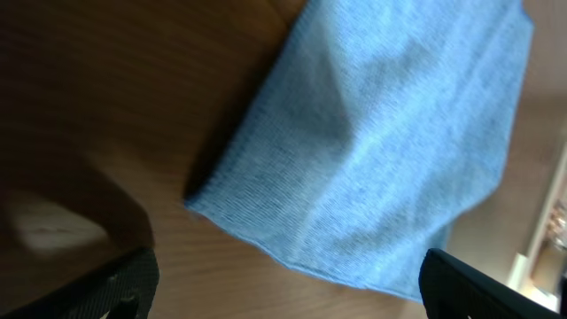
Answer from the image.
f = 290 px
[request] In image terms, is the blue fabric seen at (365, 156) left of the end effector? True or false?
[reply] False.
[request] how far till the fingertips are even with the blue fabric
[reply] Approx. 0.086 metres.
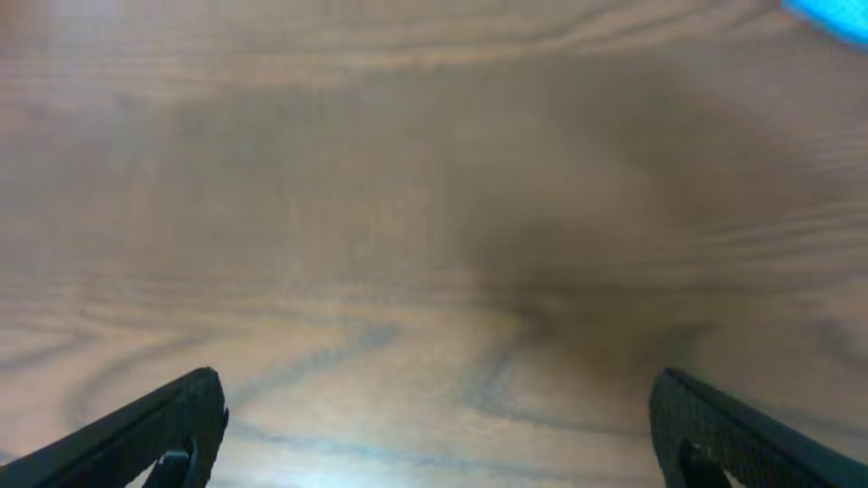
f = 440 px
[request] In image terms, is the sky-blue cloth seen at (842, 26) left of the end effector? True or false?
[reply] False.
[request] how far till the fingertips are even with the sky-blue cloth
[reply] Approx. 0.222 metres.
